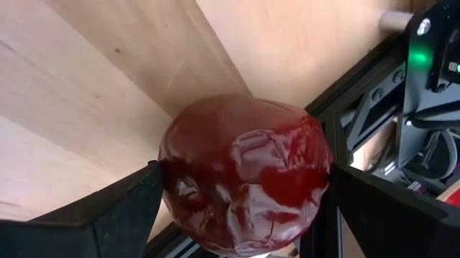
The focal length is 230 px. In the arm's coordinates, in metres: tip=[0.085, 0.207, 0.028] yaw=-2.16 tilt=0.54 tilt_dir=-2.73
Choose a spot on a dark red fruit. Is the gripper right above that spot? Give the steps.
Dark red fruit: pixel (244, 172)
Going straight down, the gripper lands at: (251, 169)
Error right in the picture ≈ -0.012 m
Error up in the picture ≈ 0.016 m
Picture right, in the arm's axes = (cos(yaw), sin(yaw)) = (cos(-2.16), sin(-2.16)) = (-0.556, -0.831)
Picture up, in the arm's axes = (-sin(yaw), cos(yaw)) = (0.831, -0.556)
Move = error right · picture right + error up · picture up = -0.012 · (-0.556, -0.831) + 0.016 · (0.831, -0.556) = (0.020, 0.001) m
Target = tip + move = (0.085, 0.207) + (0.020, 0.001) = (0.105, 0.208) m
Length of the move = √(0.020² + 0.001²) = 0.02002 m
Lined up (within 0.02 m)? 0.02002 ≥ 0.02, so no
